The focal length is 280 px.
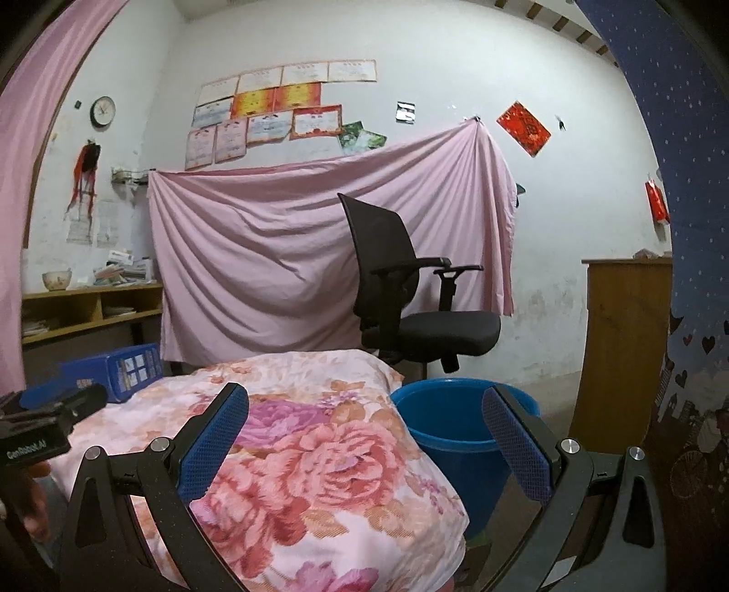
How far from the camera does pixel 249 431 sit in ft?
0.92

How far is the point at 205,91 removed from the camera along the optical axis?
1205mm

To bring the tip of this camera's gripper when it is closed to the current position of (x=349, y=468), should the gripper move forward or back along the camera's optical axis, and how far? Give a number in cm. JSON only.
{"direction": "forward", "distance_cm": 8.8}

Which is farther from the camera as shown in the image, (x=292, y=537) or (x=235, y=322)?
(x=235, y=322)

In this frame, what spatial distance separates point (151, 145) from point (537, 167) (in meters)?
2.45

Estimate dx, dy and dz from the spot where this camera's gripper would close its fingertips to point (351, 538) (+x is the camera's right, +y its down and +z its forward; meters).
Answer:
(-0.008, 0.121, 0.010)

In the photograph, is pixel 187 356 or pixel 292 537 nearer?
pixel 292 537

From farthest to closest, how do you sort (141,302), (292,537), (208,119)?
(208,119)
(141,302)
(292,537)

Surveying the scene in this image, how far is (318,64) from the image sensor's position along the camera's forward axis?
1.22m

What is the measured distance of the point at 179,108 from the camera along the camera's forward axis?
1205 mm

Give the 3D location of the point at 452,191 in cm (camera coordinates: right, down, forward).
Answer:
(46.1, -56.9, 128.9)

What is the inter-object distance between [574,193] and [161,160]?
2645mm

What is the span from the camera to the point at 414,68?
1.24 meters

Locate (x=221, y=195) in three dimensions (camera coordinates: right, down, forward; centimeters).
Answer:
(-70.7, -54.7, 121.6)

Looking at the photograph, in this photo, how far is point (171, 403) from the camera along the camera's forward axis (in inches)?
13.26

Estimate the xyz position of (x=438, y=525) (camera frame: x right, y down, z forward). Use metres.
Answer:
(0.064, 0.182, 0.170)

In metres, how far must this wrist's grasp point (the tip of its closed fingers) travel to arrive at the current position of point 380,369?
0.45

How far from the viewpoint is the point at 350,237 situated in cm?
126.9

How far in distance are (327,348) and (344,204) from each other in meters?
0.67

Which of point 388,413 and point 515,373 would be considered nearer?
point 388,413

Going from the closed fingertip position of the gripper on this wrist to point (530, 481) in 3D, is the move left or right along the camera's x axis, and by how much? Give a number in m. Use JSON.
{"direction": "right", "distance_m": 0.051}

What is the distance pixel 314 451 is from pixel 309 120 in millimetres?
1536

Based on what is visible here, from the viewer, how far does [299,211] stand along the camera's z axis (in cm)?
125.4

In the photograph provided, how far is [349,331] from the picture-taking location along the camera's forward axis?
129.2 centimetres

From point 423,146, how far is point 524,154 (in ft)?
2.22

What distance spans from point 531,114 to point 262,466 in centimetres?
215.8

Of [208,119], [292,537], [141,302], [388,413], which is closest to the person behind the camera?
[292,537]
